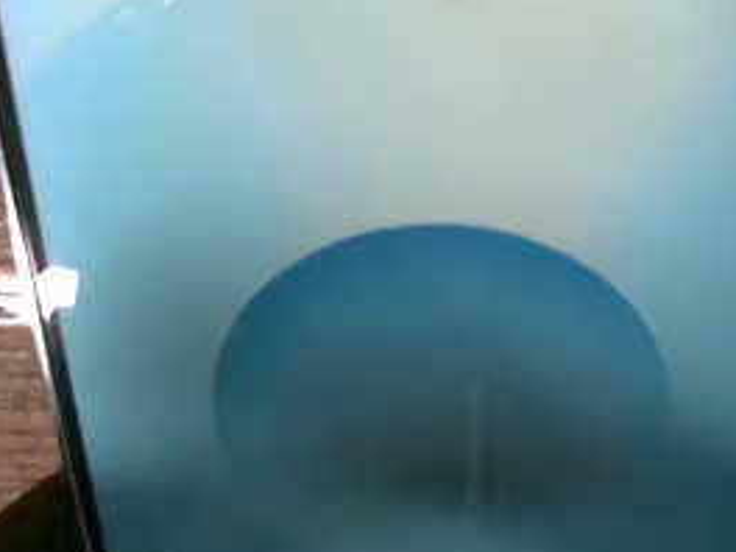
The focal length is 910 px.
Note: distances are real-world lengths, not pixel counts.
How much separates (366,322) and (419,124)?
0.059 feet

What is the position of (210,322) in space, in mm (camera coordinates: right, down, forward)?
(-13, 4, 77)

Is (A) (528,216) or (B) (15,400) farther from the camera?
(B) (15,400)

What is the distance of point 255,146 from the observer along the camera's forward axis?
6.9 cm

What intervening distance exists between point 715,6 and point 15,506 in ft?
0.246

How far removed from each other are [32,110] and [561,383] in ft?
0.156

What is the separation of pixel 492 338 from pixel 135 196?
0.101 ft

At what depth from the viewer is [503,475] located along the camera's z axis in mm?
83

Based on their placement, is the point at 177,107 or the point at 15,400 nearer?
the point at 177,107

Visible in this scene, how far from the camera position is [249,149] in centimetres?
6.9

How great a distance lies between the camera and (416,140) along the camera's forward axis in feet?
0.220

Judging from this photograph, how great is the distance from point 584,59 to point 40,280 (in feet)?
0.155

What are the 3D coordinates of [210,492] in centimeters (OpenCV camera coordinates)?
(-1.4, 2.0, 8.6)

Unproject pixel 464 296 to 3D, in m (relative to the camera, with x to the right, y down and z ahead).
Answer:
(0.008, 0.002, 0.074)

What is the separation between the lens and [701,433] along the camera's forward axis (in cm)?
7.9

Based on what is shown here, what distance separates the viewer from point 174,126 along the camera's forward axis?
68 mm

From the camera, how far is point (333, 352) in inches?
3.05

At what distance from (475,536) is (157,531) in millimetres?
30

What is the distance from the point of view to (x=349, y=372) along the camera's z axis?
0.078 metres

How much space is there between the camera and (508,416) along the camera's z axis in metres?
0.079
